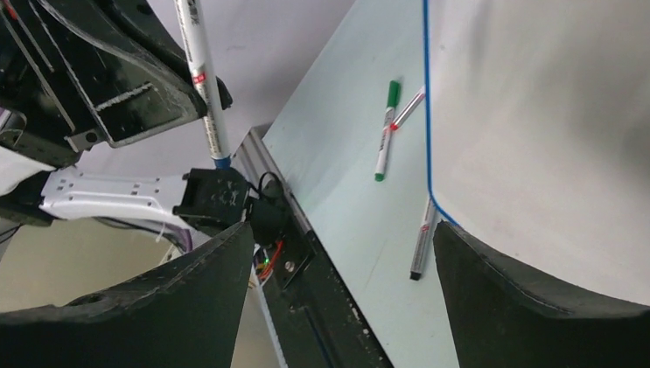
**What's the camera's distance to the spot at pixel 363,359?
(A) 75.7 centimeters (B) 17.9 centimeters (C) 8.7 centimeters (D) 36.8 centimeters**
(D) 36.8 centimeters

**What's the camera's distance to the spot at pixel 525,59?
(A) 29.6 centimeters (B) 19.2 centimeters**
(B) 19.2 centimeters

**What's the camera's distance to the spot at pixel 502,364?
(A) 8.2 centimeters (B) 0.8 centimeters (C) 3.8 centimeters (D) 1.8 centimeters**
(A) 8.2 centimeters

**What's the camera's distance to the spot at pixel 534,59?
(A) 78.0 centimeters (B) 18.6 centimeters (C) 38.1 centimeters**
(B) 18.6 centimeters

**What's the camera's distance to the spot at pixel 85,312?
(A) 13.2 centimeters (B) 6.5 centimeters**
(B) 6.5 centimeters

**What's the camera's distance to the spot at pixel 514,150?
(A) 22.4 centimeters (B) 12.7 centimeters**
(A) 22.4 centimeters

